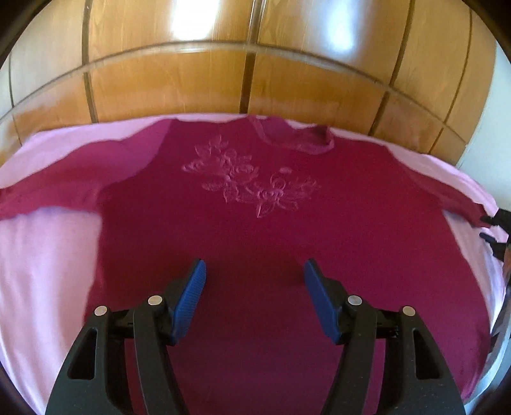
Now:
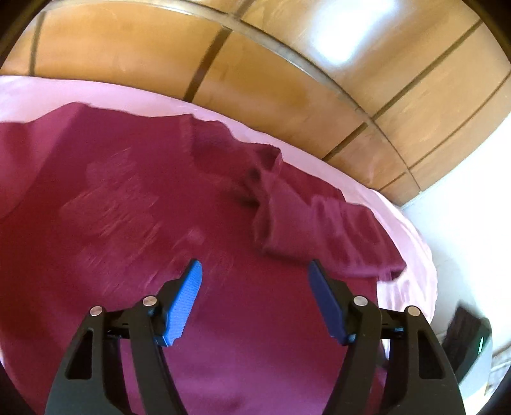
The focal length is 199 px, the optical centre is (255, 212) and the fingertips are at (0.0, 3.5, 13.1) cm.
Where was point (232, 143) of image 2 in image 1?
[291, 126]
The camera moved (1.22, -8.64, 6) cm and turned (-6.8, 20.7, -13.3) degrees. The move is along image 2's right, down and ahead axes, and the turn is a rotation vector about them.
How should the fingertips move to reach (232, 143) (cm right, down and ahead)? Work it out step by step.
Match in image 1: (291, 126)
Lens distortion: too large to triangulate
Depth by eye ≈ 23.9 cm
Right of the camera ≈ -2.8 cm
Down from the camera ≈ -8.8 cm
From the fingertips = (right, down, depth) − fingertips = (-2.8, -8.8, 23.9) − (0.0, 3.5, 13.1) = (-2.8, -12.3, 10.8) cm
Between the fingers? no
